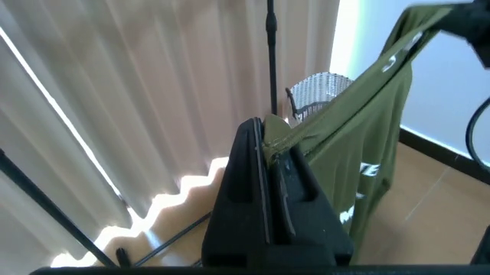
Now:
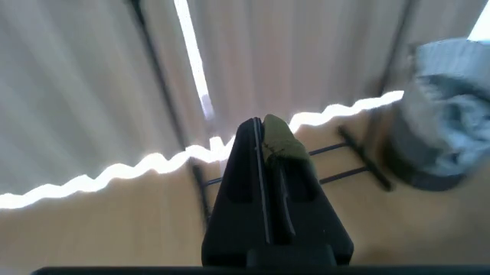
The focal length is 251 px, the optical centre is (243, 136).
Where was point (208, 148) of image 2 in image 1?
[128, 224]
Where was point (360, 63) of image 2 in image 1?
[254, 103]
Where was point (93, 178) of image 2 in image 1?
out of view
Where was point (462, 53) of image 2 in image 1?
[328, 83]
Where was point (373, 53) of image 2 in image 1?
[261, 92]
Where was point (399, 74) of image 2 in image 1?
[288, 103]
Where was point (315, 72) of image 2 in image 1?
[216, 121]
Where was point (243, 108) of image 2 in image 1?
[155, 173]
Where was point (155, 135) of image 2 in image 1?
[59, 233]
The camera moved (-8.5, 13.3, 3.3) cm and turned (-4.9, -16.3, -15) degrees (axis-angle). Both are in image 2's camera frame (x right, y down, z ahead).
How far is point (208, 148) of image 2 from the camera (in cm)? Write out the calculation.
Same point in image 1: (128, 224)
Lens distortion: small
With the camera's turn undone = (128, 224) rotated by (4.9, 16.3, 15) degrees = (193, 174)
Disparity in y = 174 - 148 = 26 px
Pixels from centre = 174 - 136 = 38 px
Depth = (focal length × move down - pixels from centre × move ahead) / disparity = (251 × 13.3 - 38 × 3.3) / 26 = (3338.3 - 125.4) / 26 = 3212.9 / 26 = 123.6 cm
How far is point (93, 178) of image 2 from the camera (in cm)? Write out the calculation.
Same point in image 1: out of view, so can't triangulate
Estimated depth ≈ 118.7 cm
